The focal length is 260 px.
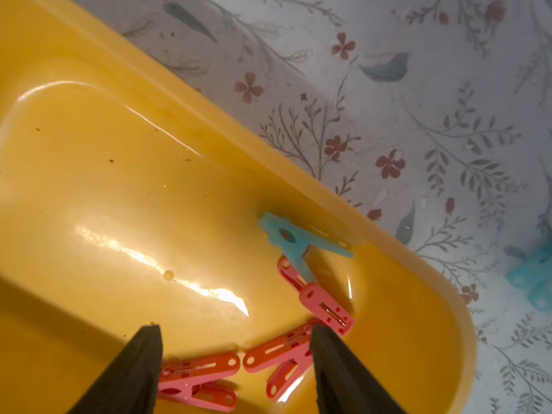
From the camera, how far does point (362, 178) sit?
0.166 metres

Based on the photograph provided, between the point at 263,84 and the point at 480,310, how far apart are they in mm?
207

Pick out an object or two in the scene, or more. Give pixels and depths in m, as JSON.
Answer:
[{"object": "box", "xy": [67, 208], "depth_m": 0.123}]

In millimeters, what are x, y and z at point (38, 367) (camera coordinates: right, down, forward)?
(-128, 81, 126)

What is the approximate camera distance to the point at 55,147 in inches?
4.56

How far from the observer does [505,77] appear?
6.87 inches

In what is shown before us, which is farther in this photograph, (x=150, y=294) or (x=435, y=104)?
(x=435, y=104)

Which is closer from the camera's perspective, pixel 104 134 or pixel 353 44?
pixel 104 134

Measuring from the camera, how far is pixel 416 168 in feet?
0.569

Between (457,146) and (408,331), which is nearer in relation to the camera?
(408,331)

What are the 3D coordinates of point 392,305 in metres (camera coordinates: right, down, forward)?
(0.063, 0.051, 0.162)

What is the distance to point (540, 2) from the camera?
6.66 inches

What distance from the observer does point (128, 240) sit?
135 mm

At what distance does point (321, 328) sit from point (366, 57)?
13.3 cm

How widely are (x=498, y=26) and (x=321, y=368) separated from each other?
0.197m

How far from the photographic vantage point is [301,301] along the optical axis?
158 millimetres

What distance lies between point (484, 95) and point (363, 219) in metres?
0.139

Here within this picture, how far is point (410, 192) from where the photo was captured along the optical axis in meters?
0.176
